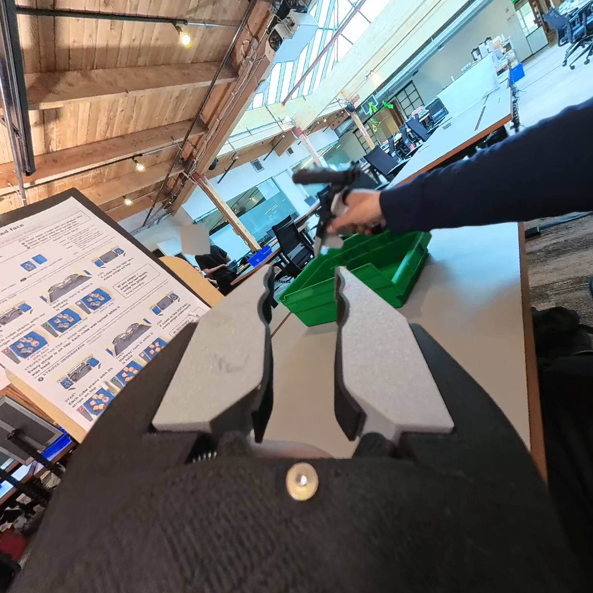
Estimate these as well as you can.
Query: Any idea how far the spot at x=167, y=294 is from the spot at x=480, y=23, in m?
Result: 7.51
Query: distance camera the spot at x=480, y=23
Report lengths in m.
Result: 4.79
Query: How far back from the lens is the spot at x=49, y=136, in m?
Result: 3.39
